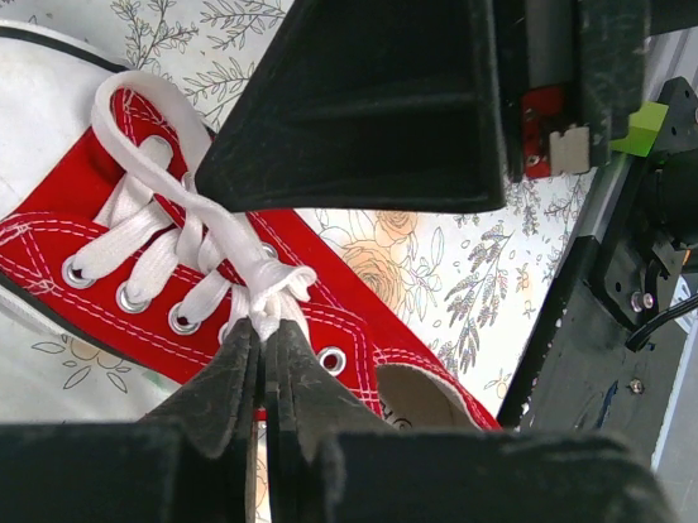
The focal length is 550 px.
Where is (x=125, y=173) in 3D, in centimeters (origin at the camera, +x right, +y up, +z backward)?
(-6.8, 2.7, -15.9)

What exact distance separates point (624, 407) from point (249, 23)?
0.32 m

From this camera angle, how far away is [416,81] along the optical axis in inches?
4.80

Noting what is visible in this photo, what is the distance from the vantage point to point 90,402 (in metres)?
0.18

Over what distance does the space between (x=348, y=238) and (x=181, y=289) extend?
0.374 feet

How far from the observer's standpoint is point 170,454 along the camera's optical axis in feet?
0.11

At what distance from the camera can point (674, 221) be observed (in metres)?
0.38

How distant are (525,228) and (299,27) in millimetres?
244

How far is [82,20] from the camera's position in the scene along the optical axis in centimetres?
19.4

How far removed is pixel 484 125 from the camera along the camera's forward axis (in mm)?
113

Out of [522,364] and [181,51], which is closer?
[181,51]

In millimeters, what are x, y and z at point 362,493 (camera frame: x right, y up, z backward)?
(1, -13, -31)

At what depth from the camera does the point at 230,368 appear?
10.0cm

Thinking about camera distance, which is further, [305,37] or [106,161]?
[106,161]

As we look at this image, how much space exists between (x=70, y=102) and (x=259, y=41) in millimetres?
111

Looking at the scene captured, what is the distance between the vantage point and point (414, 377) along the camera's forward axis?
0.656 ft

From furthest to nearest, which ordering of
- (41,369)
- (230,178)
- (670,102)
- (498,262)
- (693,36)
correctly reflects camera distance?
(693,36) → (670,102) → (498,262) → (41,369) → (230,178)

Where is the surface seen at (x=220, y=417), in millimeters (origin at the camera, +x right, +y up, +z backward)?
(-19, -23, -77)

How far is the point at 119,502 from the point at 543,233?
337 millimetres

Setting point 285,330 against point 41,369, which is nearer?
point 285,330

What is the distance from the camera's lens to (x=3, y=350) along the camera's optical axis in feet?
0.55

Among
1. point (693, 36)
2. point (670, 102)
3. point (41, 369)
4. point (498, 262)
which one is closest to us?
point (41, 369)
